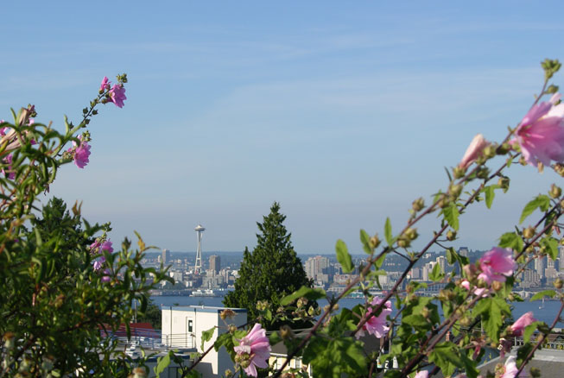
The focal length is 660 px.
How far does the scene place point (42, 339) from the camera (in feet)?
5.16

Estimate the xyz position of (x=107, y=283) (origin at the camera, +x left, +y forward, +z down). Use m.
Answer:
(0.44, 1.67, 0.24)

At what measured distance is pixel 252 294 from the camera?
32312mm

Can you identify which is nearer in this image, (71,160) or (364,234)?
(364,234)

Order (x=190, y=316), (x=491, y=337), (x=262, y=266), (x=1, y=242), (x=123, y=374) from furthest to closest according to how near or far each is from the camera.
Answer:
(x=262, y=266), (x=190, y=316), (x=123, y=374), (x=491, y=337), (x=1, y=242)

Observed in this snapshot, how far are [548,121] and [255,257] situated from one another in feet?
106

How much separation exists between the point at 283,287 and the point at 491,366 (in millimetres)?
23429

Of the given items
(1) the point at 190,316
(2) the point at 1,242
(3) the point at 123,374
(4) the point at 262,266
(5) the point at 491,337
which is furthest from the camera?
(4) the point at 262,266

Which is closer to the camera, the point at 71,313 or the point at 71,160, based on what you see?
the point at 71,313

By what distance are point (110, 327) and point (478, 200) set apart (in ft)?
3.37

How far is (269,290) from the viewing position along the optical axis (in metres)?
32.1

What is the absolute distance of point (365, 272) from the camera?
1499 millimetres

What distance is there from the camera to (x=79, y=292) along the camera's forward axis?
5.30 ft

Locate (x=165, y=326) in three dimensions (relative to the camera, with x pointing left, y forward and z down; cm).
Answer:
(501, 2834, 591)

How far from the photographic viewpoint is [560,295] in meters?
2.04

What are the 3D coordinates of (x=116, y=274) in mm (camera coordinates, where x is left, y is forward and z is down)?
(402, 1599, 206)

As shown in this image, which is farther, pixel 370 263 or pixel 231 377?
pixel 231 377

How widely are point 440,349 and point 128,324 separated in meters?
0.78

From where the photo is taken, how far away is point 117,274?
1.69m

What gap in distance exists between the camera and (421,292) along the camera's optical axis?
2.07 meters

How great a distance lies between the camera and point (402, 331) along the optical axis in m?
1.85

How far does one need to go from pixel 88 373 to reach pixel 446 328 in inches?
38.1

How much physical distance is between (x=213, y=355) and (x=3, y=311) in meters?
25.6
